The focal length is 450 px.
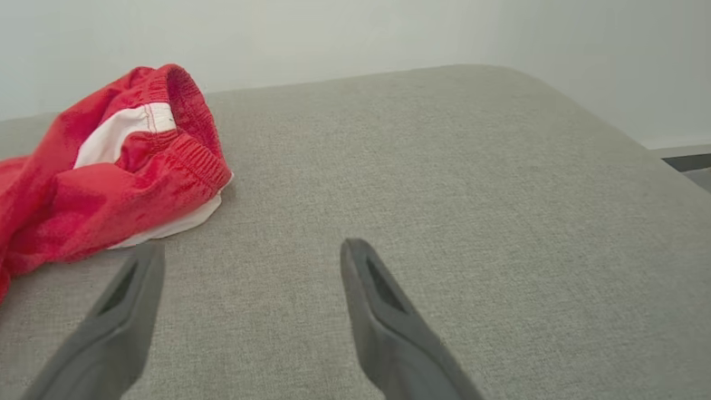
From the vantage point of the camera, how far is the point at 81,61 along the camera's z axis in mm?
577

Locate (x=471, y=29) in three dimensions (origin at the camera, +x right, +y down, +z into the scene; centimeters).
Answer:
(16.8, -25.4, 71.1)

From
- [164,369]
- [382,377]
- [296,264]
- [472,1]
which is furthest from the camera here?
[472,1]

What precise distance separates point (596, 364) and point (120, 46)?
0.638 m

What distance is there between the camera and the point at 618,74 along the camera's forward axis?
0.822m

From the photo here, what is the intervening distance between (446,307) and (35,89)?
0.649 meters

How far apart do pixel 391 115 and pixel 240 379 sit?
0.277m

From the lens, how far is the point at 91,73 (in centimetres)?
59.1

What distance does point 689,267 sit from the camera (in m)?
0.292

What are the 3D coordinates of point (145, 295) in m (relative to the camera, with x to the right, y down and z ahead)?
(-0.043, 0.020, 0.085)

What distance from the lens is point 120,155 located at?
260mm

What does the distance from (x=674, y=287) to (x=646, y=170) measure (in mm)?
125

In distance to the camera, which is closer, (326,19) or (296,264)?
(296,264)

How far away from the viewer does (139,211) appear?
0.770 ft

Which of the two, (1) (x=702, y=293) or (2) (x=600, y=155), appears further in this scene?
(2) (x=600, y=155)

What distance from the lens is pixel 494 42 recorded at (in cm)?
73.3

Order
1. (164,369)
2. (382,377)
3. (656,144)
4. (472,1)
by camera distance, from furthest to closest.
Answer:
1. (656,144)
2. (472,1)
3. (164,369)
4. (382,377)

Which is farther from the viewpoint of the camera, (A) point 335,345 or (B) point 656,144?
(B) point 656,144

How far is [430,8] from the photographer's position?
2.217 ft

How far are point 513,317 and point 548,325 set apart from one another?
0.055 ft

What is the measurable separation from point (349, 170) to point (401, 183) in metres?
0.039

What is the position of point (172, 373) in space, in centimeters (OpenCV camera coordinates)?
(-8.9, 8.5, 20.5)

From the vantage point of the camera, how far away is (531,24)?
732 millimetres
